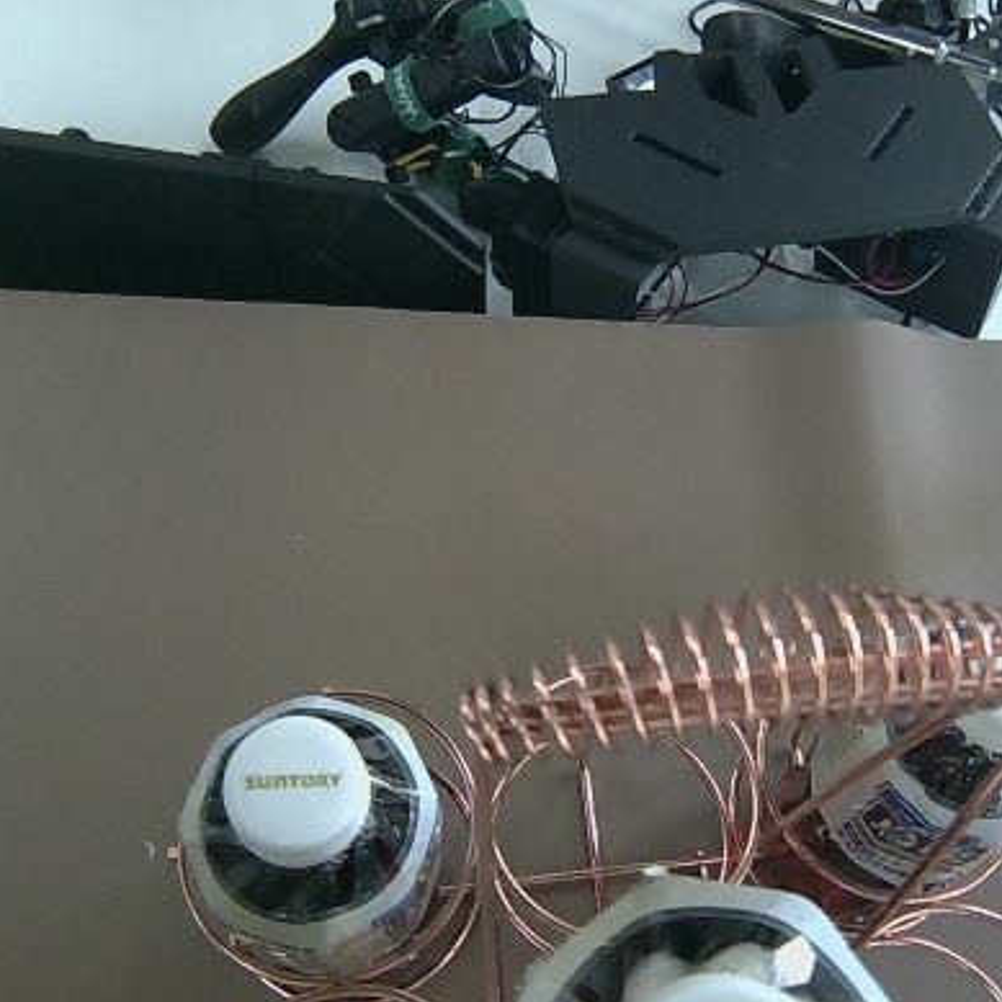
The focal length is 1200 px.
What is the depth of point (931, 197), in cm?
61.8
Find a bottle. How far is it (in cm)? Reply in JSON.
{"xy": [312, 810], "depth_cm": 25.4}
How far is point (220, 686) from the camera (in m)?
0.486
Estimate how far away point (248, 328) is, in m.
0.570
